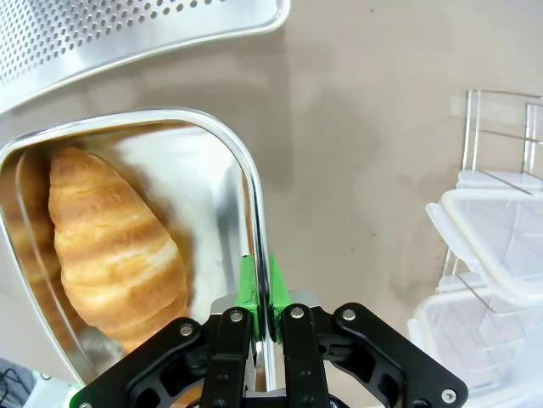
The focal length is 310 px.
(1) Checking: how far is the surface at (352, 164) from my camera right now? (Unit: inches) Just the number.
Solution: 10.6
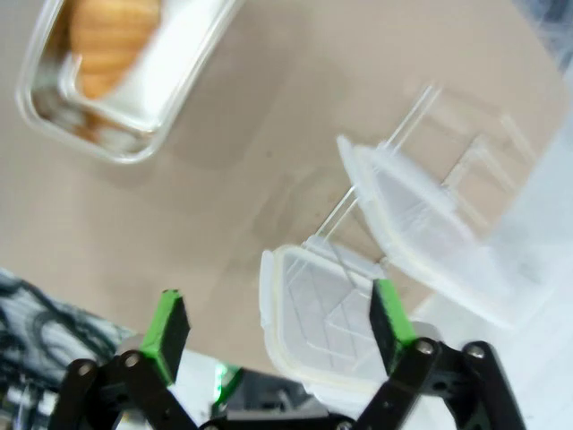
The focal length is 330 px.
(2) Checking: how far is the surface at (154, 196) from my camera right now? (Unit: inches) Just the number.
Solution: 11.7
